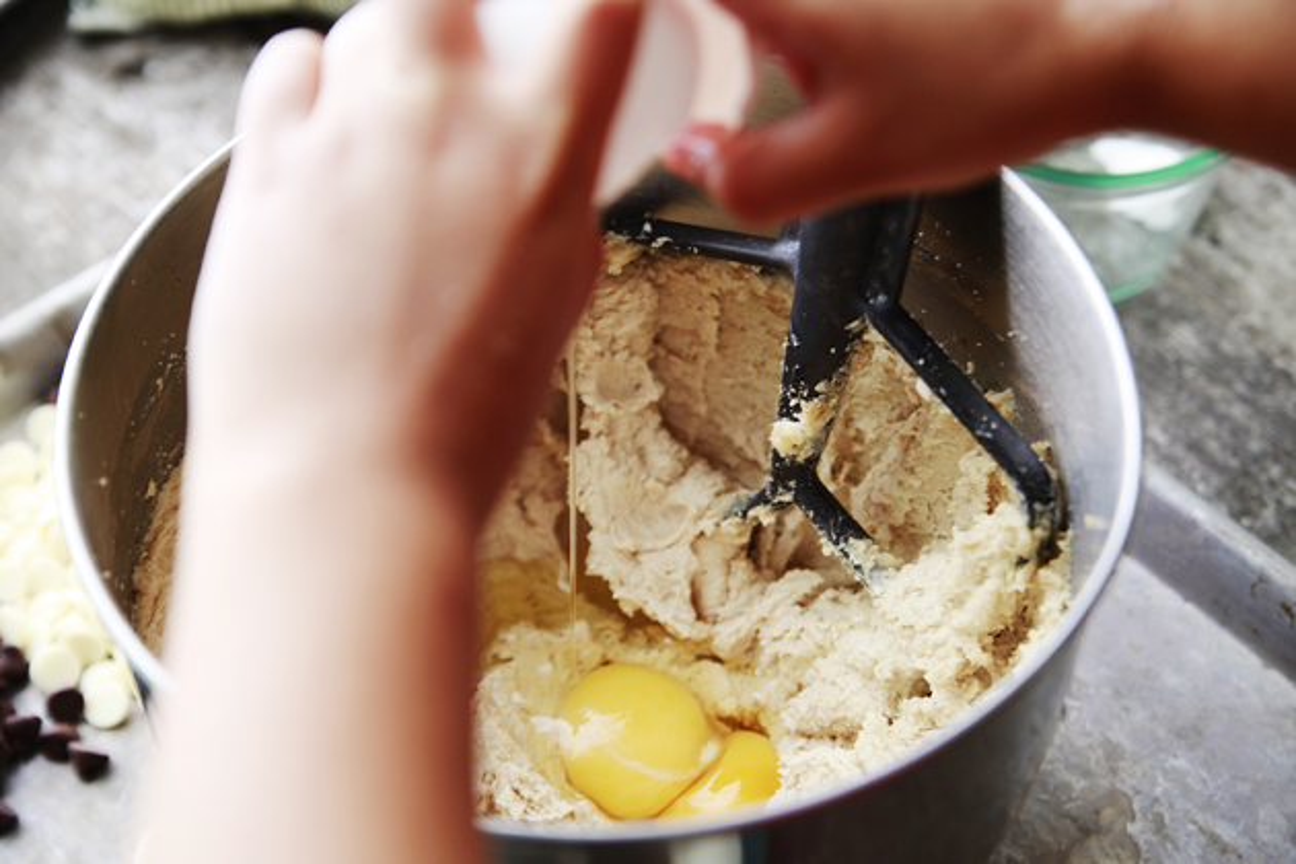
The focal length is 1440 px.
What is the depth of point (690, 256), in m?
0.386
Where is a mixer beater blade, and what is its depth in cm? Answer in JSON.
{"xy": [823, 354], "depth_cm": 34.8}
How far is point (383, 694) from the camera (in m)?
0.216
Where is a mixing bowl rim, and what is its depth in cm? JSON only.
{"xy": [698, 825], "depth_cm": 23.7}
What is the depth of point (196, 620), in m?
0.221
